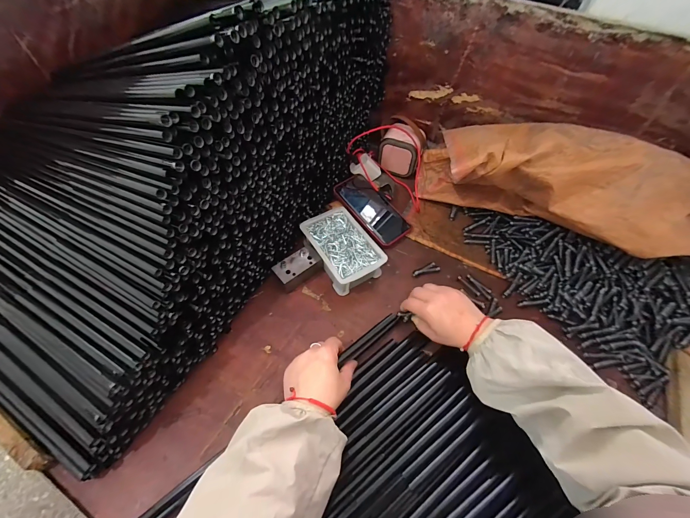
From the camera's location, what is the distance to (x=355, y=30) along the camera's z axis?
481mm

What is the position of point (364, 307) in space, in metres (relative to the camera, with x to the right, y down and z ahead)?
(0.033, 0.081, 0.492)

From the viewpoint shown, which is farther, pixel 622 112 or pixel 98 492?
pixel 622 112

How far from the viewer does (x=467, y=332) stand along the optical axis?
0.397 metres

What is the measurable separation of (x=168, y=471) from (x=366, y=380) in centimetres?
27.1

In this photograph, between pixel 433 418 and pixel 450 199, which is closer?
pixel 433 418

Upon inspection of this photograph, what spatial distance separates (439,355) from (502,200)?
0.320 metres

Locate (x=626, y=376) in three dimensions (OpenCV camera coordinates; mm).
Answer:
(423, 176, 438)

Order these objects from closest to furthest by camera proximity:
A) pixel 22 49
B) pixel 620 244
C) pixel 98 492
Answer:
pixel 98 492 → pixel 620 244 → pixel 22 49

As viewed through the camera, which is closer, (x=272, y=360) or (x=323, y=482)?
(x=323, y=482)

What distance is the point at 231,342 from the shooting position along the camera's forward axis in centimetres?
45.1

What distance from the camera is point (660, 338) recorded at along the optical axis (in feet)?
1.452

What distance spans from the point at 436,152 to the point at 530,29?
226mm

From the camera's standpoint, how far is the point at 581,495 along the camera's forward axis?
0.277m

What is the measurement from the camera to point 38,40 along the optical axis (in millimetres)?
533

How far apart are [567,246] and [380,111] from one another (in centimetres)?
46.2

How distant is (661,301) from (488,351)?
0.336 meters

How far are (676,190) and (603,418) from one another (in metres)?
0.321

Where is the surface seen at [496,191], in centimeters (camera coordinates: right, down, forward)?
(29.1, -12.9, 56.1)

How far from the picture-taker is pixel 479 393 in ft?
1.194

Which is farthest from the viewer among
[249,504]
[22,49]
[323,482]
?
[22,49]

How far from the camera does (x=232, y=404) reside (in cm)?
39.8

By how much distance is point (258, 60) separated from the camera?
33.5 cm
